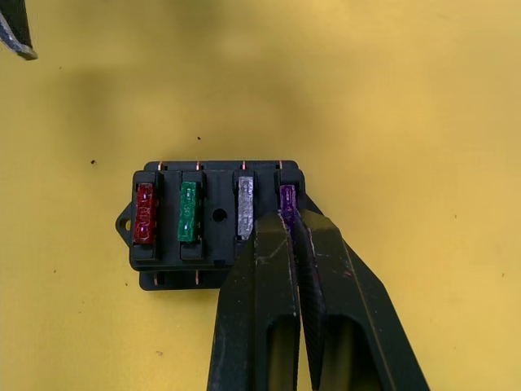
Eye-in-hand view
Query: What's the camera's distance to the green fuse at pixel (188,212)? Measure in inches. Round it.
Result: about 5 in
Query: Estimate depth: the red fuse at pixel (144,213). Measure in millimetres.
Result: about 117 mm
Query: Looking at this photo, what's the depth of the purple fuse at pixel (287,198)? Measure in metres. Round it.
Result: about 0.12 m
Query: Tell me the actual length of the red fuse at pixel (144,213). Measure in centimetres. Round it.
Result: about 2 cm
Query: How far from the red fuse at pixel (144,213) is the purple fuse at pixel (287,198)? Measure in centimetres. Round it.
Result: about 5 cm
